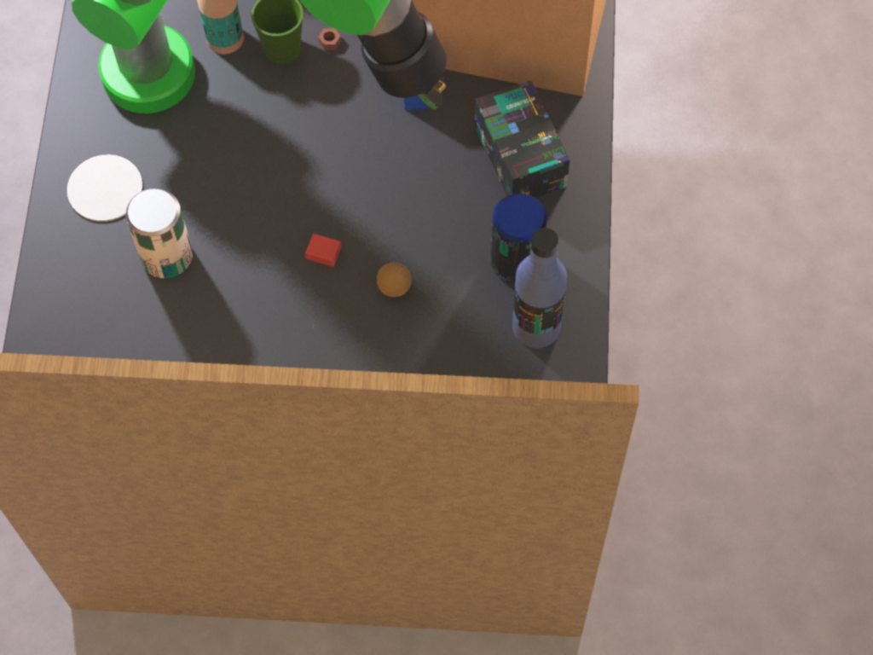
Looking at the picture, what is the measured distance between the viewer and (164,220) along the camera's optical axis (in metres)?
2.130

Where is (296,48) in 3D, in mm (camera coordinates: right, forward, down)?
(-186, 2344, -371)

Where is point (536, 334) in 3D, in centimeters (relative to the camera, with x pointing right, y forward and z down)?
(12.2, 215.2, 0.9)

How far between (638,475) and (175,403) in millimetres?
1058

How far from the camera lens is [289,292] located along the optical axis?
222.3 centimetres

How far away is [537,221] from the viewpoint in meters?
2.124

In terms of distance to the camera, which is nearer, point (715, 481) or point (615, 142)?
point (715, 481)

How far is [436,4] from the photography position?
2.232m

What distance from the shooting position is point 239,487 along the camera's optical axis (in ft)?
6.976

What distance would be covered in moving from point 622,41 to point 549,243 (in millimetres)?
1196

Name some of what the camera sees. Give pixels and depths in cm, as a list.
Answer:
- nut (329,34): 237.9 cm
- can (514,233): 211.8 cm

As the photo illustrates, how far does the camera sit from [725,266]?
290.7 centimetres

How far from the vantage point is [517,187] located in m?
2.232

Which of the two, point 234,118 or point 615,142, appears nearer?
point 234,118

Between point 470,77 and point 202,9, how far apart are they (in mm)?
363

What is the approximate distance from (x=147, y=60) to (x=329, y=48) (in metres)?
0.251

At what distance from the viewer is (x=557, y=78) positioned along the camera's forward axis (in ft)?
7.608

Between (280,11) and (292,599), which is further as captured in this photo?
(292,599)
